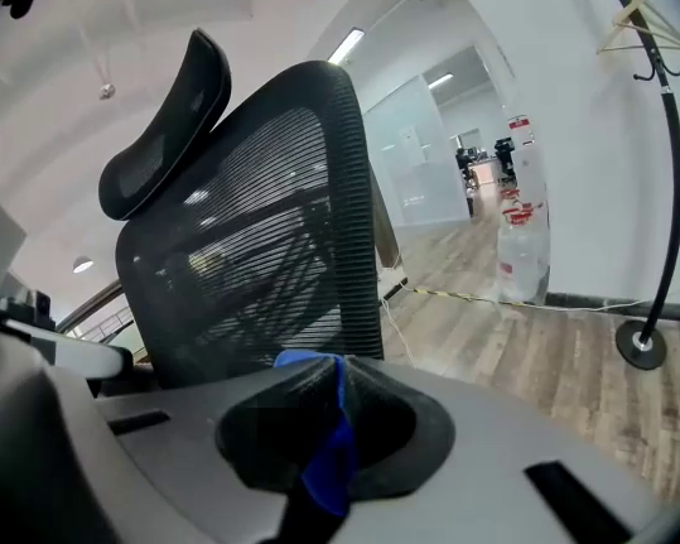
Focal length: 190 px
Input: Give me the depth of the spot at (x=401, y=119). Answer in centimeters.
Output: 254.5
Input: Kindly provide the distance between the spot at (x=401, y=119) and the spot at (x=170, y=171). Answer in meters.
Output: 3.569
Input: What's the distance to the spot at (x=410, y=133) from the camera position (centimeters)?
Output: 258.4
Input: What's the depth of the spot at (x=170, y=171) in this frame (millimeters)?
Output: 191
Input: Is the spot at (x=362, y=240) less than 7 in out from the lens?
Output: Yes.
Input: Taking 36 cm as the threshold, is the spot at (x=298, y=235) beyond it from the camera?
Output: No.
